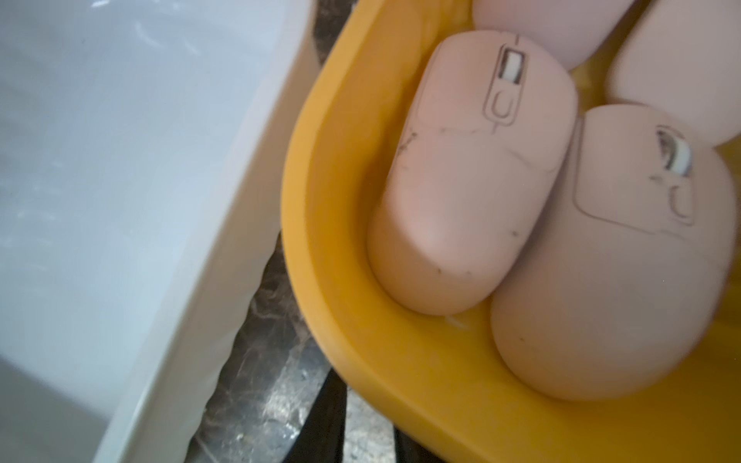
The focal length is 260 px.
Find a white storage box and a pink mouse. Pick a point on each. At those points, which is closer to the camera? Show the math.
White storage box: at (153, 95), depth ≈ 13.3 cm
Pink mouse: at (492, 111), depth ≈ 8.8 cm
Compare the depths: 8.8 < 13.3
Closer to the camera: pink mouse
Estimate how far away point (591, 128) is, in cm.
9.4
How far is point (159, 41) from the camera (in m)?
0.134
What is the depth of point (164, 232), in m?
0.128
